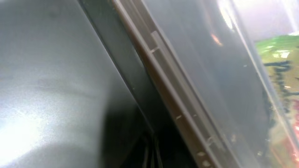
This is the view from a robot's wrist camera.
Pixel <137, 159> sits 6.2 centimetres from the camera.
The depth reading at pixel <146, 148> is 7.1 centimetres.
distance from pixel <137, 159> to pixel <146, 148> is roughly 1.0 centimetres
